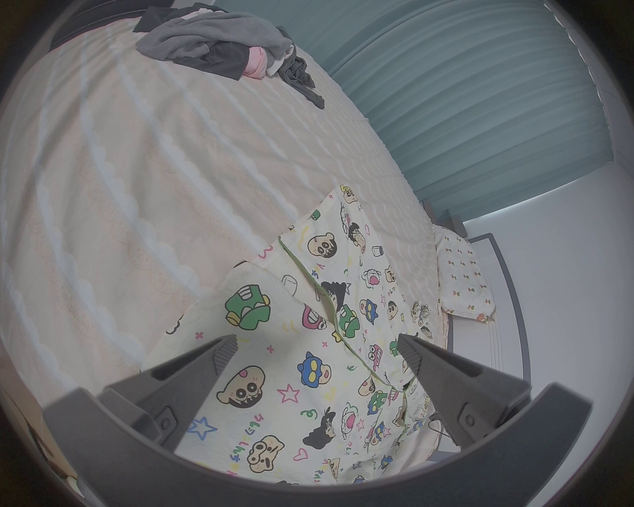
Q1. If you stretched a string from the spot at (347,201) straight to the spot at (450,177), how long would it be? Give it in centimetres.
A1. Around 142.8cm.

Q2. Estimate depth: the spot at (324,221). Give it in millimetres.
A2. Around 259mm.

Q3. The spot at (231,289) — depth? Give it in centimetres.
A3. Around 15.0cm.

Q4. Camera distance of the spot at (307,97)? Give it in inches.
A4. Around 15.8in.

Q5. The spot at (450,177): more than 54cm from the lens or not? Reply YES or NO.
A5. YES.

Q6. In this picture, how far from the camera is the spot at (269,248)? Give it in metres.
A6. Around 0.195m.

